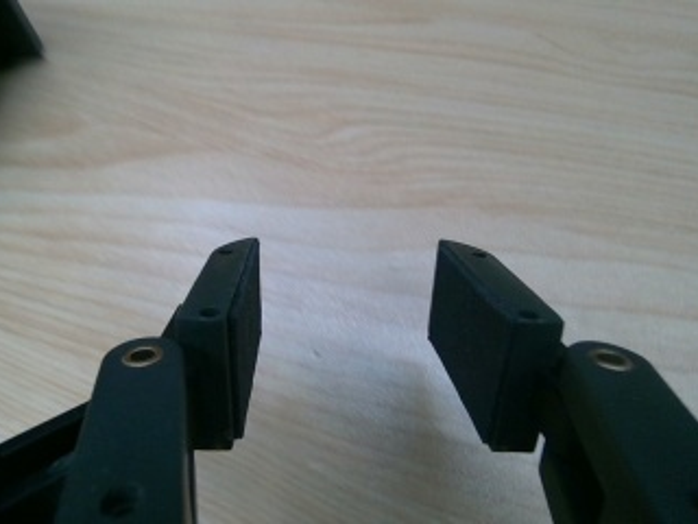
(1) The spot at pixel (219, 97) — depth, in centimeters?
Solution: 18.2
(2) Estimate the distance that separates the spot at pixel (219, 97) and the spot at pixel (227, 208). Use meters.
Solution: 0.056
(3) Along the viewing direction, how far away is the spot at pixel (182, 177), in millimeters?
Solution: 161
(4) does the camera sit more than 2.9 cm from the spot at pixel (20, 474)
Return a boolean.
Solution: true
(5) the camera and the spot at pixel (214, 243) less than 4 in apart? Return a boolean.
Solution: false
